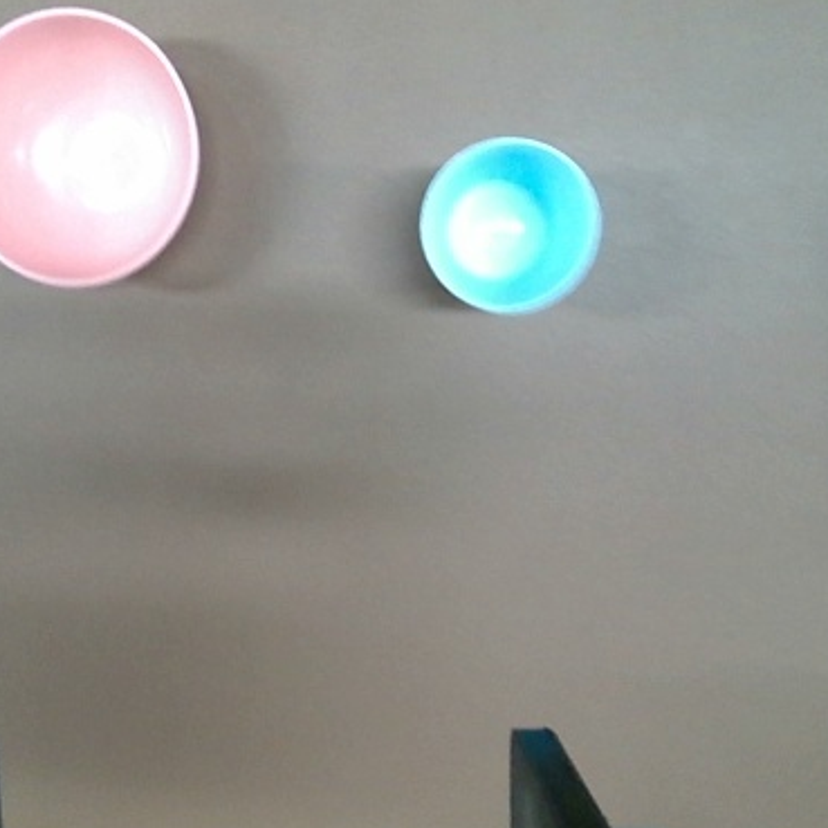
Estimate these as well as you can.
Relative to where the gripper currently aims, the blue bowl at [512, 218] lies 11.9 cm right and 13.4 cm up.
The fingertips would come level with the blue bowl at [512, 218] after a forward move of 31.5 cm.
